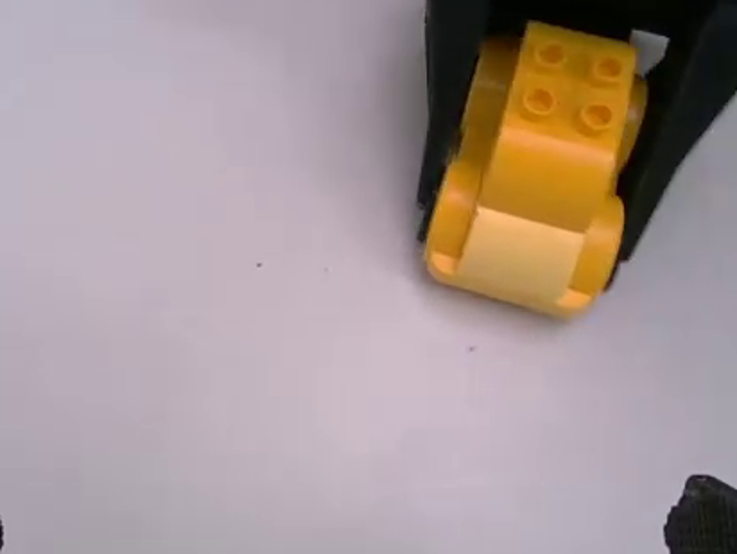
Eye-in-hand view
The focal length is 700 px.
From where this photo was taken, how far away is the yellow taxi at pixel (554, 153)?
I'd say 195mm.
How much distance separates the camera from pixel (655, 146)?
Maybe 214mm.
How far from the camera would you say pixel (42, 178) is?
About 245mm from the camera.
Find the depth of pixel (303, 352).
About 229mm from the camera.
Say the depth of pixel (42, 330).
It's about 226mm away.
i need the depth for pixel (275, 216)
Maybe 246mm.
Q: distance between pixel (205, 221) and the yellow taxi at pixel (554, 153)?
120mm
